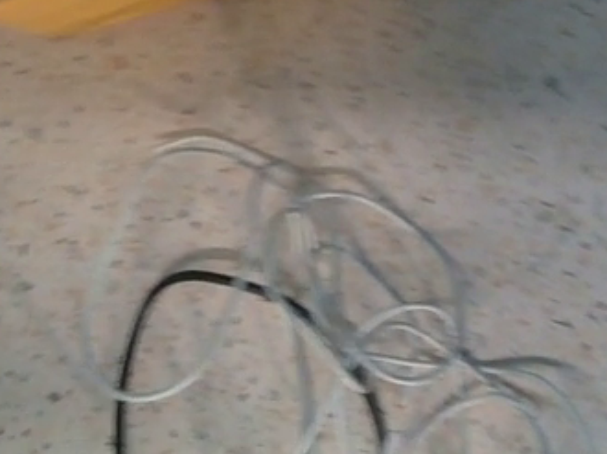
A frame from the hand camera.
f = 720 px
the camera and pixel x=313, y=54 more than 300 mm apart? no
pixel x=563, y=109 or pixel x=46, y=39 nearer to camera pixel x=563, y=109
100 mm: is pixel x=591, y=50 farther than that from the camera? yes
what is distance of pixel x=221, y=271 to the camera
Measure in millimetres. A rough figure will do. 223 mm
Give me the depth of pixel x=512, y=293. Measure in millimetres. A rough figure will do. 205 mm
I need the actual distance from pixel x=591, y=50 to pixel x=512, y=293, not the on-screen one. Measure in millimetres. A rough figure will do. 73 mm
